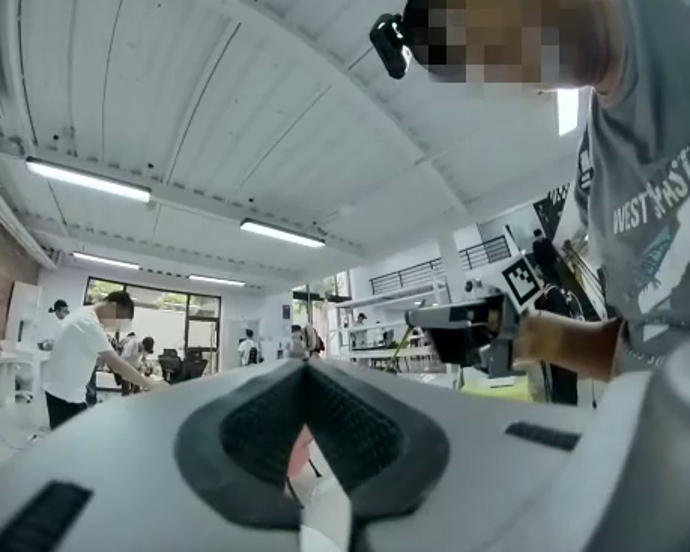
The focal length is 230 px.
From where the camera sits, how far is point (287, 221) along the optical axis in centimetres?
301.2

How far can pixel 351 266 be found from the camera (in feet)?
14.788

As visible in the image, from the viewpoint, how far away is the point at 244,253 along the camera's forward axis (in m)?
3.869

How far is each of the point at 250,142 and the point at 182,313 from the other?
4370 mm

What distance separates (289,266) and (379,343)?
9.185 feet

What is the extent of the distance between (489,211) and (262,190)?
304.2 cm

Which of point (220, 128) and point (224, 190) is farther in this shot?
point (224, 190)

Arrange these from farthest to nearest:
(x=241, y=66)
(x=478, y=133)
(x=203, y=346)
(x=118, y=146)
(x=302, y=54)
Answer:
(x=203, y=346) → (x=478, y=133) → (x=118, y=146) → (x=241, y=66) → (x=302, y=54)

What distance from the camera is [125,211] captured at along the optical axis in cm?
200.5

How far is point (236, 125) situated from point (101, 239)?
3.195m

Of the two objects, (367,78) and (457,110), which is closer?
(367,78)

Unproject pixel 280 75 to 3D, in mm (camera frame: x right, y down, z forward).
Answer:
(-374, -1316, 1119)

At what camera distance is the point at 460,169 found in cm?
237.0

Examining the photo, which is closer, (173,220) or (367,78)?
(367,78)

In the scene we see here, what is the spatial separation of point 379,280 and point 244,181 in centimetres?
415.6

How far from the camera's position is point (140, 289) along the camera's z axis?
3.694 meters

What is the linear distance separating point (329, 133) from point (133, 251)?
11.851 ft

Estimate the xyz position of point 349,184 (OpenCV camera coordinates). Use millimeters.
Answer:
(71, -1014, 2408)

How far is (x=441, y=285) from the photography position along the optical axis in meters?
3.048

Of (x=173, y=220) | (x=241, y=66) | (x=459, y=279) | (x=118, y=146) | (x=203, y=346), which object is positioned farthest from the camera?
(x=203, y=346)

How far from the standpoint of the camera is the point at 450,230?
3288 millimetres

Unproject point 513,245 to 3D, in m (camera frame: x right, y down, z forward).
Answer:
(5.117, -0.782, 6.284)

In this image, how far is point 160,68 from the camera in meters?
0.778
